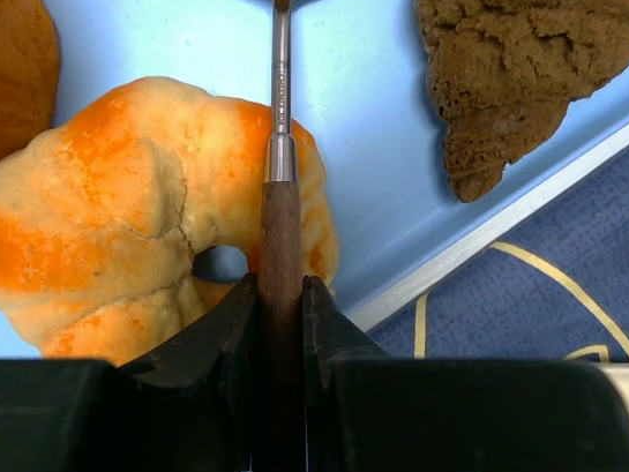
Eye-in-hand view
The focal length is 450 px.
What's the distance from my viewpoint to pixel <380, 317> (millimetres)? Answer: 175 mm
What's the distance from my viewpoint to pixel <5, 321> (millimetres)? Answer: 164 mm
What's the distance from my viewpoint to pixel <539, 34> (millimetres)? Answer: 124 mm
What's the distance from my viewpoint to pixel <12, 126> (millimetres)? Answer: 133 mm
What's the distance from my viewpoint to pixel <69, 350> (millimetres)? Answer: 122 mm
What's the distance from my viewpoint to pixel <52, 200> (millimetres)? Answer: 113 mm
